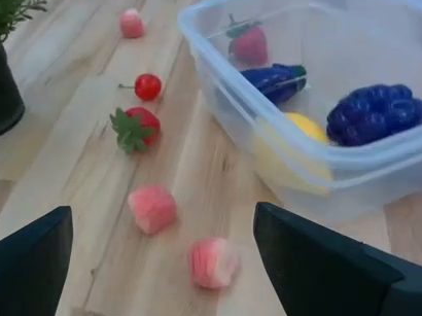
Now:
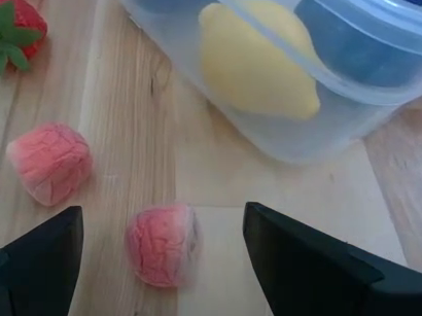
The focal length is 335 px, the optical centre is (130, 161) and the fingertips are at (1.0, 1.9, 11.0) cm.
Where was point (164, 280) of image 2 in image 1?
[207, 282]
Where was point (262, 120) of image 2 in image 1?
[291, 192]
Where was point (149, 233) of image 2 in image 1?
[199, 252]
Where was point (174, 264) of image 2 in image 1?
[211, 271]
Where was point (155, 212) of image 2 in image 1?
[206, 241]
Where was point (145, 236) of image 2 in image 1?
[197, 254]
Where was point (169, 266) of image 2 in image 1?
[209, 273]
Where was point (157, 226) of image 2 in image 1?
[204, 249]
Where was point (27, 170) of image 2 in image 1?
[137, 211]
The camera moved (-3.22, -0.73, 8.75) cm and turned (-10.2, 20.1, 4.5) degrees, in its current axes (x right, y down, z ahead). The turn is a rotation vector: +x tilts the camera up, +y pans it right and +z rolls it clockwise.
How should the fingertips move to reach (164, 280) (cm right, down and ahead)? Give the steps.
Same point in image 1: (207, 282)
Lens distortion: small
Without the rotation = (207, 282) rotated by (10.2, -20.1, -4.5) degrees = (93, 214)
Parallax in x = 93 - 164 = -71 px
Pixels from centre = 93 - 130 = -37 px
Depth = (focal length * move right - pixels from centre * move ahead) / parallax = (335 * (-3.22) - (-37) * 8.75) / (-71) = (-1078.7 - (-323.75)) / (-71) = -754.95 / (-71) = 10.6 cm
Right of the camera = (x - centre x) * depth / focal length = (164 - 130) * 10.6 / 335 = 1.1 cm
Down from the camera = (y - centre y) * depth / focal length = (280 - 161) * 10.6 / 335 = 3.8 cm
From the fingertips = (right, down, depth) - fingertips = (1.1, 3.8, 10.6) - (1.0, 1.9, 11.0) = (0.1, 1.9, -0.4) cm
Would the fingertips close on that exact spot? maybe
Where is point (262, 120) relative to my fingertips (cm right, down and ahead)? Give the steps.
Same point in image 1: (291, 192)
Lens distortion: small
Without the rotation = (291, 192) rotated by (10.2, -20.1, -4.5) degrees = (162, 124)
Parallax in x = 162 - 262 = -100 px
Pixels from centre = 162 - 130 = 32 px
Depth = (focal length * move right - pixels from centre * move ahead) / parallax = (335 * (-3.22) - 32 * 8.75) / (-100) = (-1078.7 - 280) / (-100) = -1358.7 / (-100) = 13.6 cm
Right of the camera = (x - centre x) * depth / focal length = (262 - 130) * 13.6 / 335 = 5.4 cm
Down from the camera = (y - centre y) * depth / focal length = (120 - 161) * 13.6 / 335 = -1.7 cm
From the fingertips = (right, down, depth) - fingertips = (5.4, -1.7, 13.6) - (1.0, 1.9, 11.0) = (4.4, -3.6, 2.6) cm
Would the fingertips close on that exact spot? no
